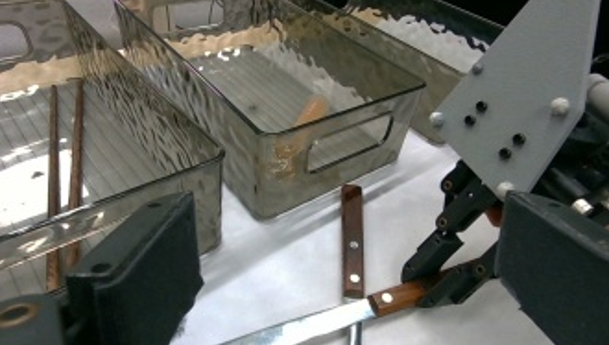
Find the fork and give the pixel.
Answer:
[351,240]

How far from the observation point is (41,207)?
0.270 meters

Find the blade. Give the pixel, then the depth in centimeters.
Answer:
(285,338), 21.7 centimeters

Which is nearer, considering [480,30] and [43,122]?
[43,122]

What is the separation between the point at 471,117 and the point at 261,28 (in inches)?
13.72

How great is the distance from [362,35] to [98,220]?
12.31 inches

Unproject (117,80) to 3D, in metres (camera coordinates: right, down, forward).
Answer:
(-0.144, -0.071, 0.315)

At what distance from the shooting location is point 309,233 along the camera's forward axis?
28.2cm

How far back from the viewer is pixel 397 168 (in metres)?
0.350

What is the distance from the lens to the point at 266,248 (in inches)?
10.53

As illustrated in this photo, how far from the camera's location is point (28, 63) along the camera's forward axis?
0.367 m

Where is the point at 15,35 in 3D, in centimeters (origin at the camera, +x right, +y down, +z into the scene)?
(-27.1, -12.8, 38.6)

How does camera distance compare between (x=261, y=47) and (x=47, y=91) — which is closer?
(x=47, y=91)

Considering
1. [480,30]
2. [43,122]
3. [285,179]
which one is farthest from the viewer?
[480,30]

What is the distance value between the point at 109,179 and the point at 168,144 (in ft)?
0.192

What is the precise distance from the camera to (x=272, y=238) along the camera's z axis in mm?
274

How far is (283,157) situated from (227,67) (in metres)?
0.236

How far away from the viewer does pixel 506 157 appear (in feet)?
0.535

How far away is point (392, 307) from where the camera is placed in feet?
0.763
